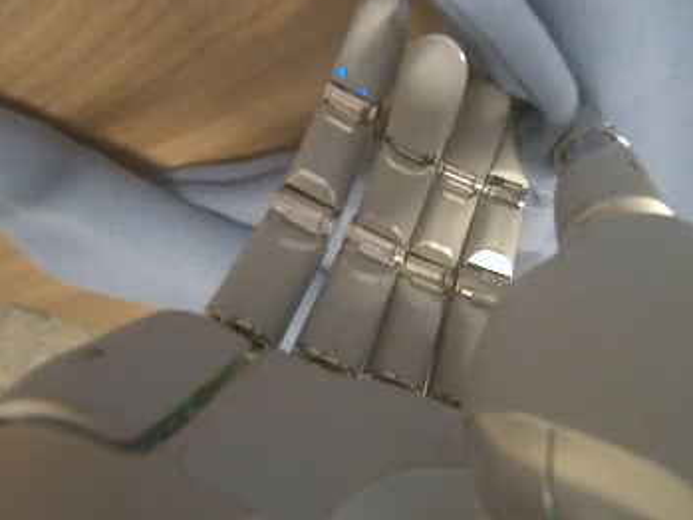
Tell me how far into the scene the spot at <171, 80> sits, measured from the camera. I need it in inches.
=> 7.1 inches
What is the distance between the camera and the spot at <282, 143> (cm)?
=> 20.2 centimeters
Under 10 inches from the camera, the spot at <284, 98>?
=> Yep
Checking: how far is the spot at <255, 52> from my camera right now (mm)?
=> 162 millimeters
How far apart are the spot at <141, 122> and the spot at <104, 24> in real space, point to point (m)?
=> 0.045 meters
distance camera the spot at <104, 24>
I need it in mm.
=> 164 millimeters
